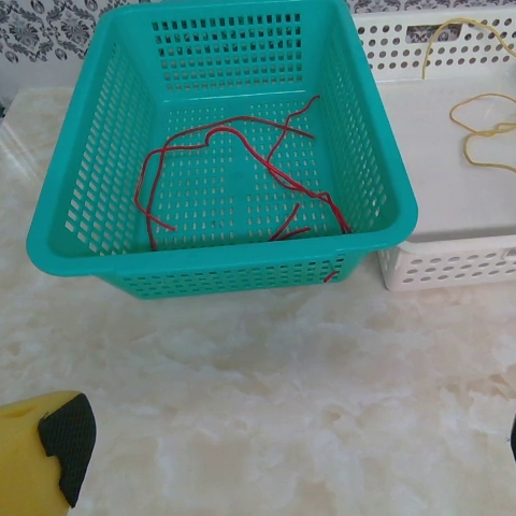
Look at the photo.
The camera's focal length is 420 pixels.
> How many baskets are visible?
There are two baskets visible.
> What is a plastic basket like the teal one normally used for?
It is normally used for storing and organizing small items.
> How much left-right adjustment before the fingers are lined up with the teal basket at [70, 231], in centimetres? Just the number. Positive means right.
-16.7
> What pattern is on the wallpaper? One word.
Damask
